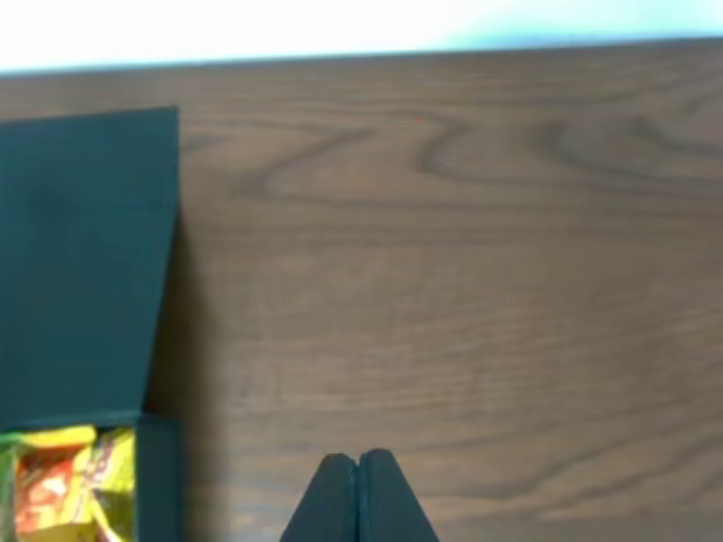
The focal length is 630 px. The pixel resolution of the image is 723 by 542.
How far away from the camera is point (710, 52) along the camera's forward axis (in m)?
0.500

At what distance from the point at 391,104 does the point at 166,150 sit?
17.8 cm

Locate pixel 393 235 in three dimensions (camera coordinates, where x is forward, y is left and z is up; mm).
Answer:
(460, -23, 26)

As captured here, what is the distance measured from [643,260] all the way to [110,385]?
1.216 feet

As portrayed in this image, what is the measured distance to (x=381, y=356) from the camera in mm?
438

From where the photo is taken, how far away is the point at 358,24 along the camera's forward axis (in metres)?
0.476

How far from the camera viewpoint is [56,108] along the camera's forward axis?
0.486 m

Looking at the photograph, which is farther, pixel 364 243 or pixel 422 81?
pixel 422 81

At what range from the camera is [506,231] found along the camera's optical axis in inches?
18.16

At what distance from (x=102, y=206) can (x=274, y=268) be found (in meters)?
0.137

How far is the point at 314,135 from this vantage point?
48.0 cm

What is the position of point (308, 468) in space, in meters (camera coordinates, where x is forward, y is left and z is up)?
(0.419, 0.036, -0.132)

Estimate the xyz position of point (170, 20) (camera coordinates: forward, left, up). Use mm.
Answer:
(463, 144, 188)

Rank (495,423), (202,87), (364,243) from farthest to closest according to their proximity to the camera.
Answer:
(202,87) > (364,243) > (495,423)

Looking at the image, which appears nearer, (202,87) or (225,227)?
(225,227)

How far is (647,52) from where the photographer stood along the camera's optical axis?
500 millimetres

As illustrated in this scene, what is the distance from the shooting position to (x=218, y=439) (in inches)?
16.65

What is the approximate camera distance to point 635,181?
472 mm

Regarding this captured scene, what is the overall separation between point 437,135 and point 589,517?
0.952 feet

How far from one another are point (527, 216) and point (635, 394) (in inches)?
5.73

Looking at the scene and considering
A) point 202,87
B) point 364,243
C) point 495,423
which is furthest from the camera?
point 202,87

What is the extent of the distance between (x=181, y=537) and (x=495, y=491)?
208 millimetres

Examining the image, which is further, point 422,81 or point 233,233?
point 422,81
